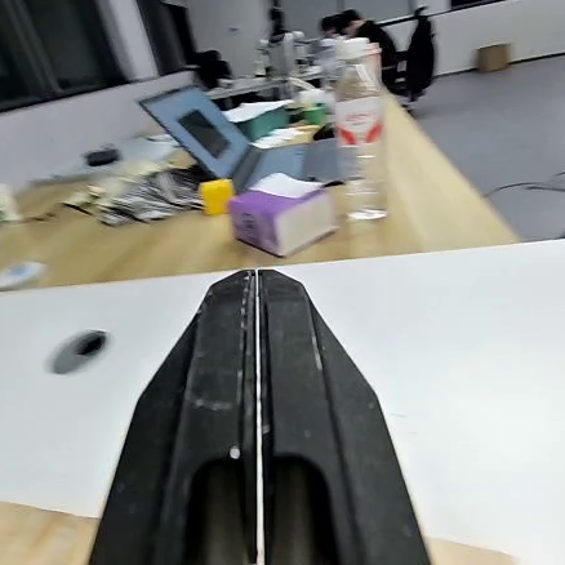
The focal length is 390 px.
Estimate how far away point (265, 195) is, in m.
0.537
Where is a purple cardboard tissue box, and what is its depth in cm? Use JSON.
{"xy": [284, 213], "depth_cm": 49.3}
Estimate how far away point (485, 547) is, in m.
0.184
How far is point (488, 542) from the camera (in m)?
0.186
